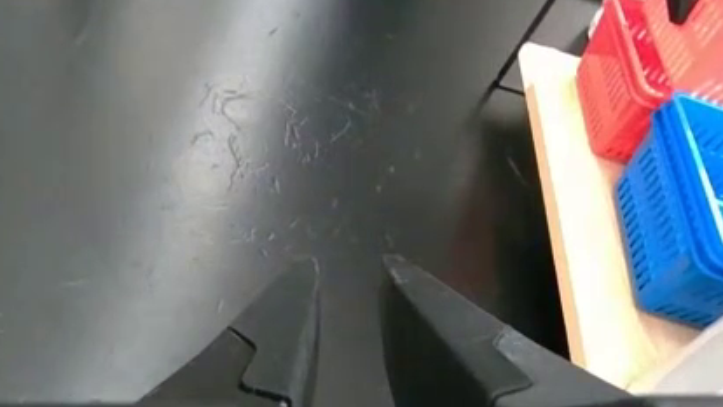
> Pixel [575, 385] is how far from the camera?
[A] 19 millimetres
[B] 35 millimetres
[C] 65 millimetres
[C]
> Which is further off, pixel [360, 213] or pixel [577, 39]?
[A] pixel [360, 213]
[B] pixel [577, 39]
[B]
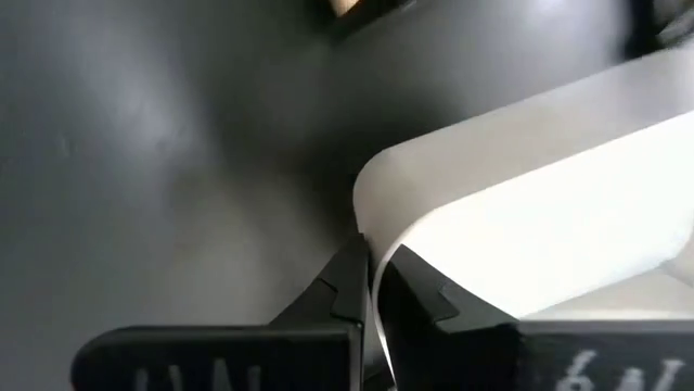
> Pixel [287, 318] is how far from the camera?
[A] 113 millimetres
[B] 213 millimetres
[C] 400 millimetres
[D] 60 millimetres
[D]
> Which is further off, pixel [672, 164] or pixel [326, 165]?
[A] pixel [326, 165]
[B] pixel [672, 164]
[A]
